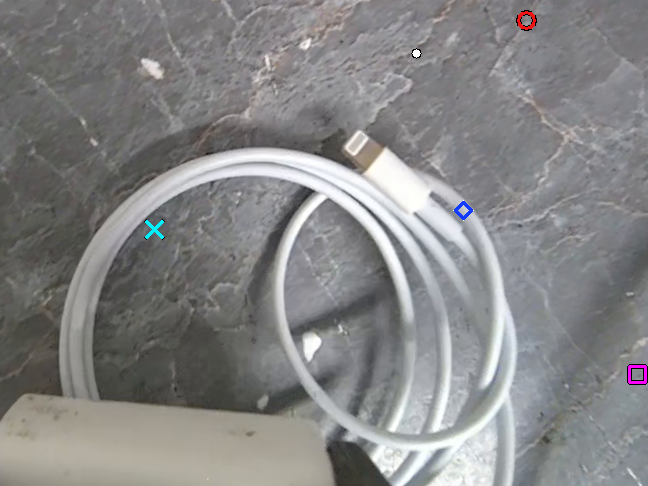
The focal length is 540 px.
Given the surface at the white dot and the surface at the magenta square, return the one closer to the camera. The surface at the white dot.
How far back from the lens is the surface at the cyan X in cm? Around 11.5 centimeters.
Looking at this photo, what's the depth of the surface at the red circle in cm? Around 14.6 centimeters.
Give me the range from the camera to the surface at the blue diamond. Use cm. Around 14.4 centimeters.
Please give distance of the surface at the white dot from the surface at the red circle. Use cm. Around 2.9 centimeters.
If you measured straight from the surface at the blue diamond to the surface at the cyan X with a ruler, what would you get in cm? Around 7.4 centimeters.
